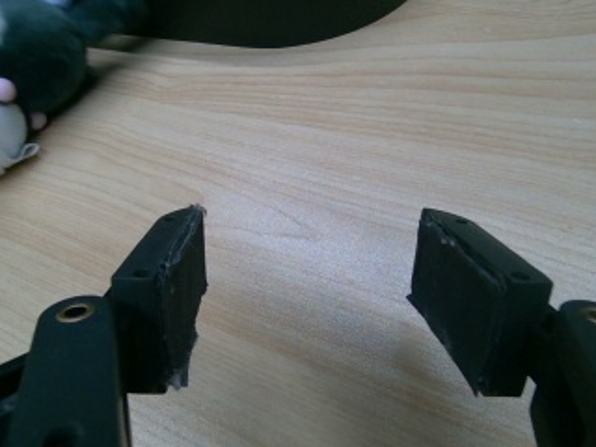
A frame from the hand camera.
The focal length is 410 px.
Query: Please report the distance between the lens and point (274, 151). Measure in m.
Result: 0.17 meters
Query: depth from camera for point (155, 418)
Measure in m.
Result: 0.12 meters
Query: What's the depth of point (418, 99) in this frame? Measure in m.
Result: 0.17 meters
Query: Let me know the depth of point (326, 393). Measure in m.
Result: 0.11 meters
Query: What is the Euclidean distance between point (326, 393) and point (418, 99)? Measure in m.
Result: 0.12 meters
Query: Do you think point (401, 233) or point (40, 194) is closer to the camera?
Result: point (401, 233)
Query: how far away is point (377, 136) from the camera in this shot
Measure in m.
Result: 0.16 meters
